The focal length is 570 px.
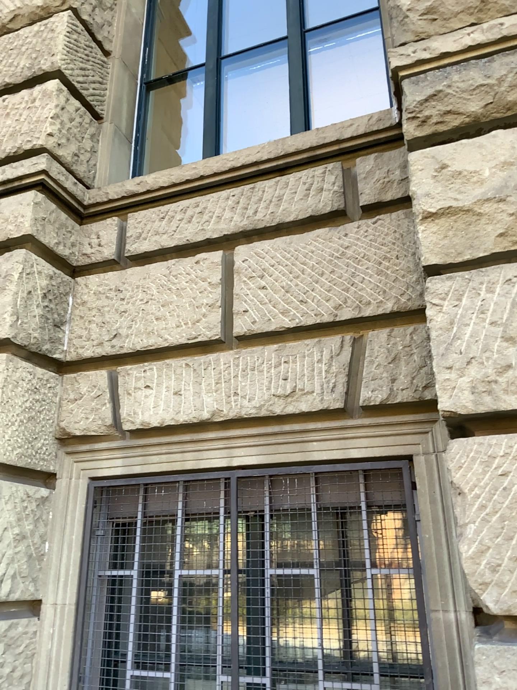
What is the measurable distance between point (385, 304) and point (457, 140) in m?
0.63

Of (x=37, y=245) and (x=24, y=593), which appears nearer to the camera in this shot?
(x=24, y=593)

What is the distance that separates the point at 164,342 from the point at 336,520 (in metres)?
1.04

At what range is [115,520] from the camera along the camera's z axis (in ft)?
8.25

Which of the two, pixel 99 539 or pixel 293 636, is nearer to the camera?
pixel 293 636

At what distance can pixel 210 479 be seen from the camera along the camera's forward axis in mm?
2418

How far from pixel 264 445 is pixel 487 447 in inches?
38.2

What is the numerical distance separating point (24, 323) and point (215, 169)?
114cm

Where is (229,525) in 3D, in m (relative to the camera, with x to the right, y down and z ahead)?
(-0.11, 0.74, 2.26)

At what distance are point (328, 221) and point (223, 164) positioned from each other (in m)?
0.63

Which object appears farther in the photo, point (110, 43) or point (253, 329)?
point (110, 43)

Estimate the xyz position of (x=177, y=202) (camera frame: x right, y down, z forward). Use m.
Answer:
(-0.39, -0.66, 2.78)

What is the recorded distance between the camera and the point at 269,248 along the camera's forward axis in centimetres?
251

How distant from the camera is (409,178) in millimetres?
1962

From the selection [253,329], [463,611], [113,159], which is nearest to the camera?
[463,611]

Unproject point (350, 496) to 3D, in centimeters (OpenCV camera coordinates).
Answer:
(36, 61, 222)

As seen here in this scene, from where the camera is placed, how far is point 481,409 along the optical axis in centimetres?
155

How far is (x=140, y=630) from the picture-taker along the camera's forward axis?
2432 mm

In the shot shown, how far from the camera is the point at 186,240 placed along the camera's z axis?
2691mm

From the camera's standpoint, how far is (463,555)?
1.53 metres

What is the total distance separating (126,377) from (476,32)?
77.1 inches

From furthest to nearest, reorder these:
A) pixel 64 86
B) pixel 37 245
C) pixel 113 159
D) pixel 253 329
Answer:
pixel 113 159
pixel 64 86
pixel 37 245
pixel 253 329

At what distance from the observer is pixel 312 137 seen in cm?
261
